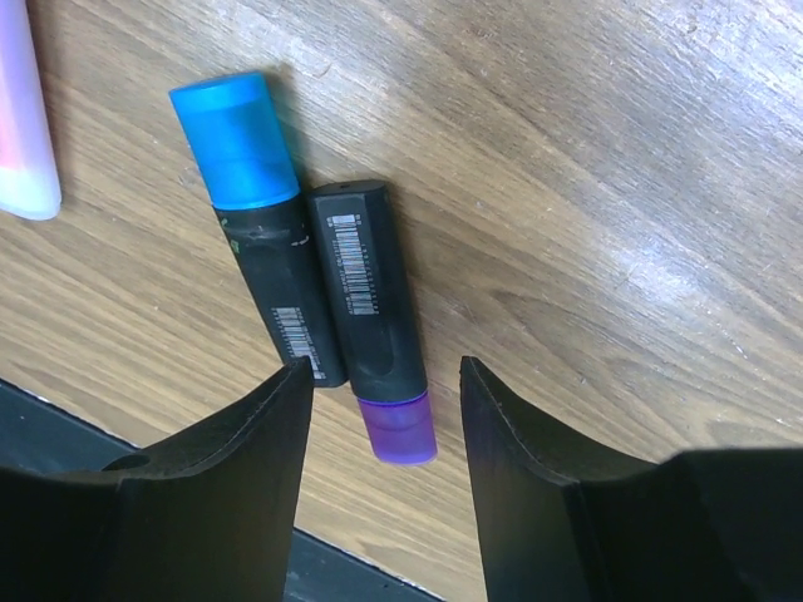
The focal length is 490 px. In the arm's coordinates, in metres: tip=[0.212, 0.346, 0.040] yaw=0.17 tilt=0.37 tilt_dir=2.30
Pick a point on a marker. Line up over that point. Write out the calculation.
Marker: at (227, 116)
Where the gripper would land: (393, 345)
Offset right in the image ≈ -0.041 m
Offset up in the image ≈ 0.071 m
Image right, in the arm's axes = (cos(yaw), sin(yaw)) = (cos(0.17), sin(0.17)) = (0.986, 0.169)
Image up, in the arm's axes = (-sin(yaw), cos(yaw)) = (-0.169, 0.986)
Move = offset right * image right + offset up * image up = -0.041 * (0.986, 0.169) + 0.071 * (-0.169, 0.986) = (-0.052, 0.063) m
Target = tip + move = (0.212, 0.346) + (-0.052, 0.063) = (0.160, 0.409) m
Length of the move = sqrt((-0.052)^2 + 0.063^2) = 0.082 m
Lined up before the move (within 0.02 m)? 0.082 >= 0.02, so no
